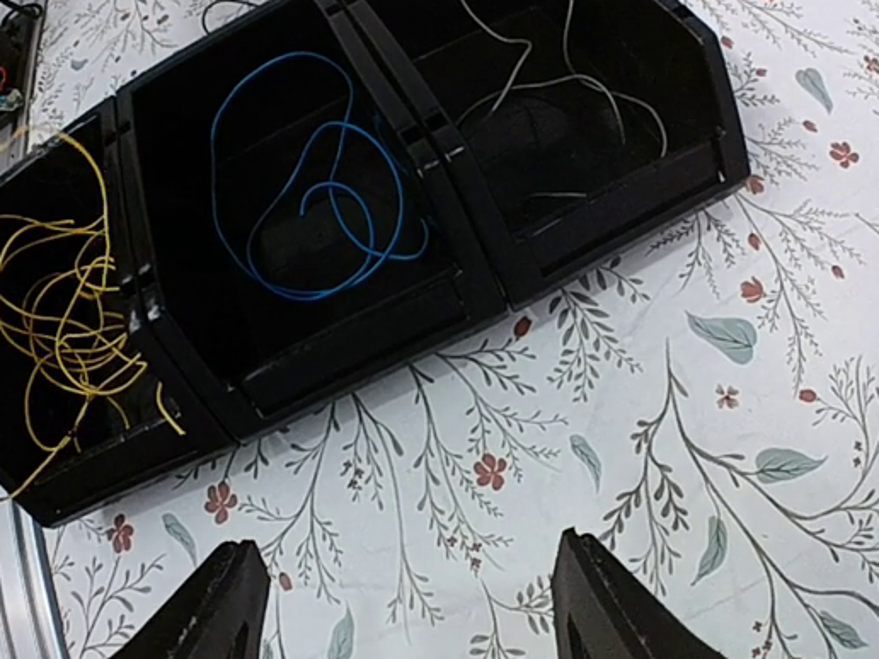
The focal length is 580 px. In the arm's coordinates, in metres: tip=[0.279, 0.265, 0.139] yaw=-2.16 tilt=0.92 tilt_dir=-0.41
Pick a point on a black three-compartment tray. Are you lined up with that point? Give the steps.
Black three-compartment tray: at (532, 266)
Going straight down, the gripper lands at: (484, 547)
Error right in the picture ≈ 0.028 m
Error up in the picture ≈ 0.100 m
Picture right, in the arm's axes = (cos(yaw), sin(yaw)) = (cos(-2.16), sin(-2.16)) = (-0.556, -0.831)
Picture up, in the arm's axes = (-sin(yaw), cos(yaw)) = (0.831, -0.556)
Move = error right × picture right + error up × picture up = 0.028 × (-0.556, -0.831) + 0.100 × (0.831, -0.556) = (0.068, -0.079) m
Goal = tip + move = (0.279, 0.265) + (0.068, -0.079) = (0.347, 0.186) m
Length of the move = √(0.068² + (-0.079)²) = 0.104 m
Lined up (within 0.02 m)? 0.104 ≥ 0.02, so no
